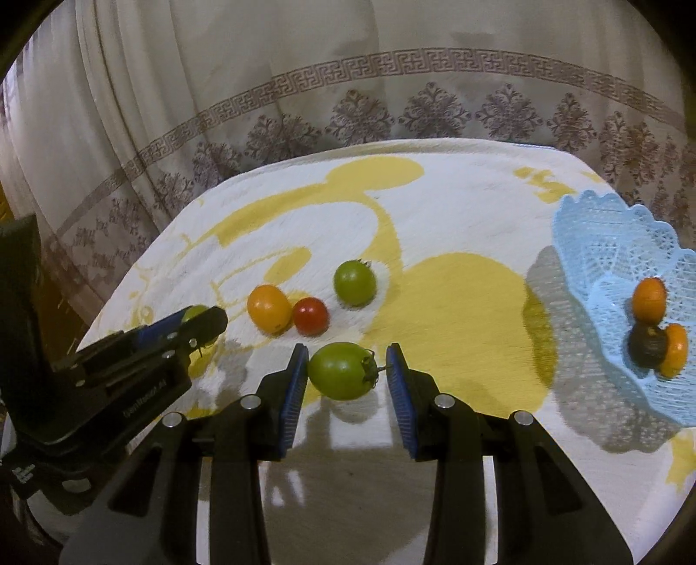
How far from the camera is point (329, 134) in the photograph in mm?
486

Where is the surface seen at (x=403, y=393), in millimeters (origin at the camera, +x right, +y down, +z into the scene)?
(20, 37, 84)

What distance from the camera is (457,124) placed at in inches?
16.70

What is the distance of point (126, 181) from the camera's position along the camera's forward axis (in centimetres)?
56.9

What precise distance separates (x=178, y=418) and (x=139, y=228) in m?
0.891

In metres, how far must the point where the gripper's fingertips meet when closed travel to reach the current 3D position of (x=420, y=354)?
0.068

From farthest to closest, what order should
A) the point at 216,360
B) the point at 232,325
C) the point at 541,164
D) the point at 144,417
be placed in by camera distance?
the point at 541,164 → the point at 232,325 → the point at 216,360 → the point at 144,417

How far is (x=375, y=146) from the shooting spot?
0.420m

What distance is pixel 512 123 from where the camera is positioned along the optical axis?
38.4 cm

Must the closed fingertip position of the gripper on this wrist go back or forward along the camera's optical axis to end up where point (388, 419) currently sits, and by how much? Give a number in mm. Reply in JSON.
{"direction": "forward", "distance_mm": 20}

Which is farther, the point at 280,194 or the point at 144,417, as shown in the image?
the point at 280,194

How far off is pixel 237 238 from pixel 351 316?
0.206 metres

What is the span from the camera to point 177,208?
52.7 centimetres

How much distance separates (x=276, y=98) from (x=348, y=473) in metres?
0.571

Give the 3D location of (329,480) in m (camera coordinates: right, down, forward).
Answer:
(-0.010, 0.118, 0.128)

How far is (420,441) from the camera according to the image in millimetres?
63

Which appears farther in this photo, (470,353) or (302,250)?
(302,250)

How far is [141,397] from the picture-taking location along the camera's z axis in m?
0.075

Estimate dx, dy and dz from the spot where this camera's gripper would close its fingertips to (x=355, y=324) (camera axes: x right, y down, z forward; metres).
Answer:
(0.006, -0.006, 0.076)

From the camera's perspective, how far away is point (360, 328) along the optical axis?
20.1cm

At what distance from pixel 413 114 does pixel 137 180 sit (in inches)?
26.20

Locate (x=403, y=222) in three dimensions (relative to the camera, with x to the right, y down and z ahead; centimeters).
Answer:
(6.2, -6.6, 27.6)

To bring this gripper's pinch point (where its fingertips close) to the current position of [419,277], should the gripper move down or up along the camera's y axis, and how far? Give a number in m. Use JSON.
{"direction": "up", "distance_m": 0.042}

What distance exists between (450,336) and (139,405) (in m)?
0.186

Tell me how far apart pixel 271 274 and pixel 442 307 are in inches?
6.74

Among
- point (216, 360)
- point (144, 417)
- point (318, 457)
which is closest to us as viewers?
point (144, 417)

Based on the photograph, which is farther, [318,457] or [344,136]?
[344,136]
